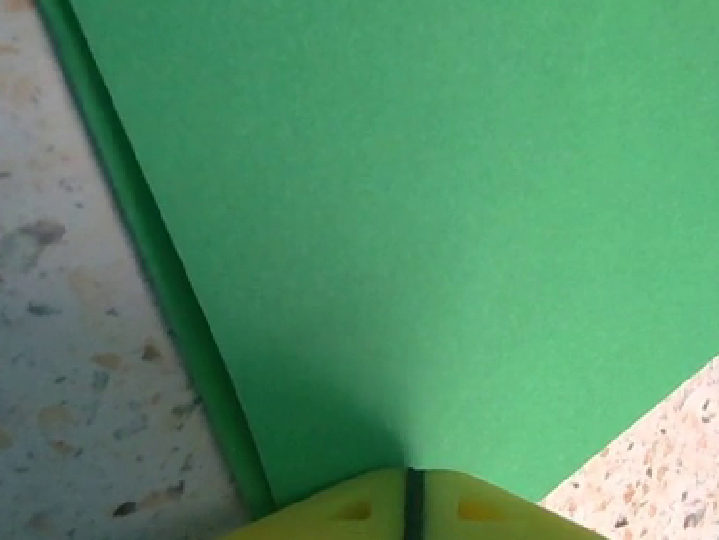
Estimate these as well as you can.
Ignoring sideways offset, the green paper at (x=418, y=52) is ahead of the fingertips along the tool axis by 2 cm.
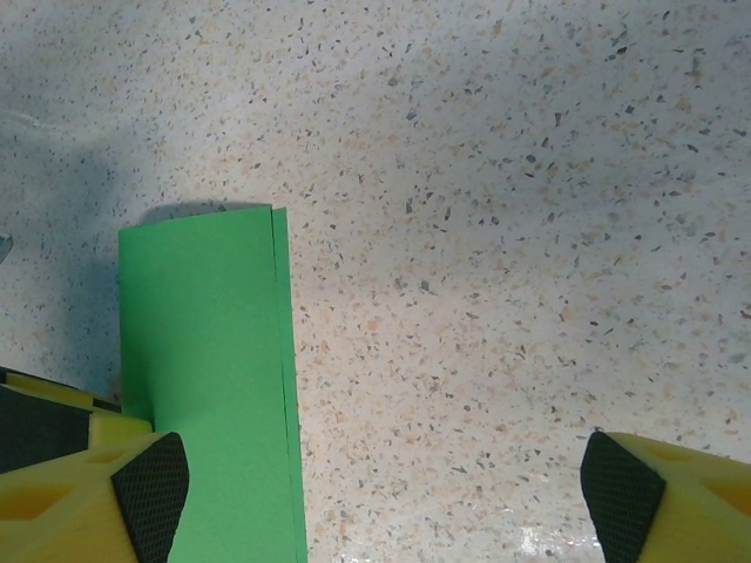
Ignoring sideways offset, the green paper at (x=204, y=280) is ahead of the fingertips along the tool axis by 14 cm.
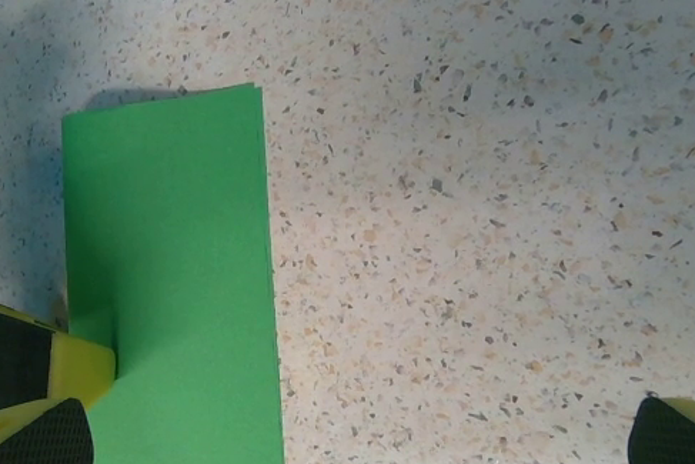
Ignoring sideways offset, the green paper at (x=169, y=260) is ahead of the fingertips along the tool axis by 12 cm.
